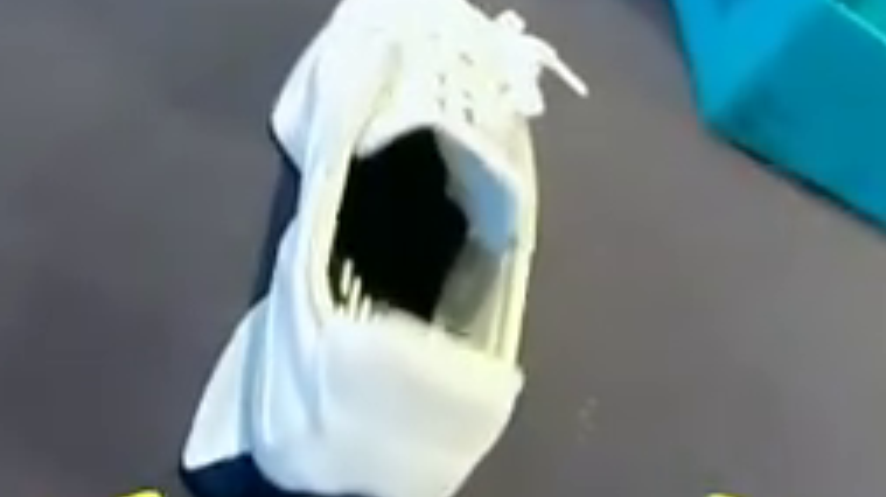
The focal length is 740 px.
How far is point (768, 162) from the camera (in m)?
0.523
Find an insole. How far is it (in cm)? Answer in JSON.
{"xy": [400, 229], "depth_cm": 26.7}
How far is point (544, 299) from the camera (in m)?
0.351
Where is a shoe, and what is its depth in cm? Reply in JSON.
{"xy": [369, 379], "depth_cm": 16.8}
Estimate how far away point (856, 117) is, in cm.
47.6
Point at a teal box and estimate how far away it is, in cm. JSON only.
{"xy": [835, 71], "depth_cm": 44.7}
